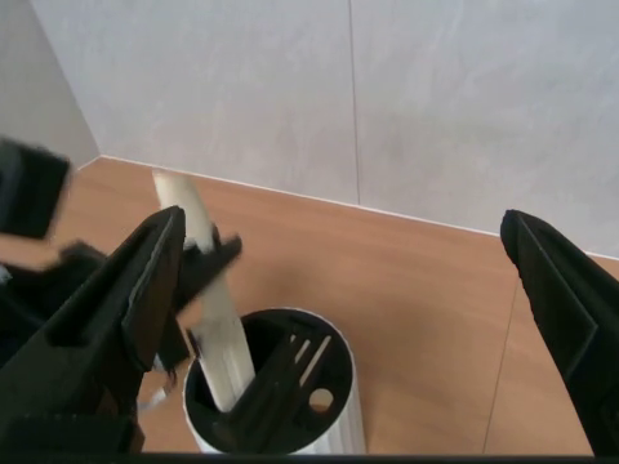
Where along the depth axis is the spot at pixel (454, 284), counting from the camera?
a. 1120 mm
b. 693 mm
b
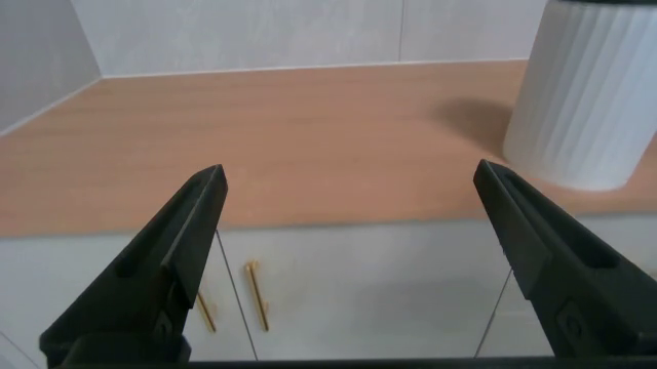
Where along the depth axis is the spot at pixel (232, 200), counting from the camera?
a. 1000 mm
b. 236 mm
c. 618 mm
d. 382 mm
d
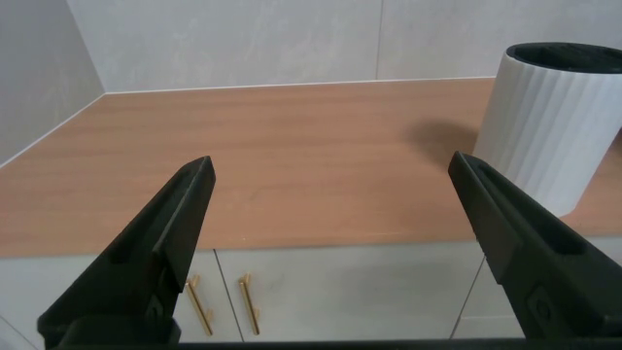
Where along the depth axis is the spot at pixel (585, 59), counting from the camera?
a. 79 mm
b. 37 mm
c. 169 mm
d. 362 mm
d
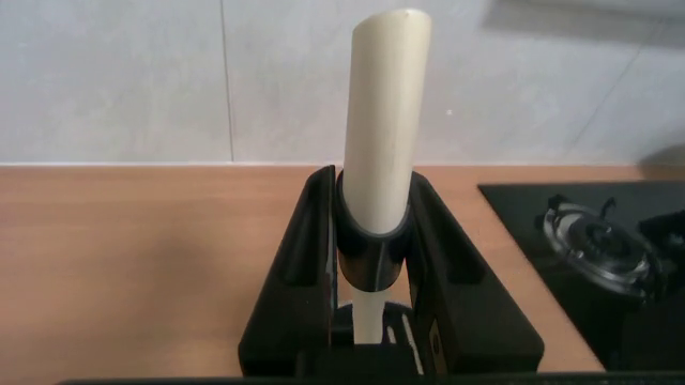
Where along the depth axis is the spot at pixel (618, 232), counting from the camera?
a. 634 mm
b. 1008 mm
a
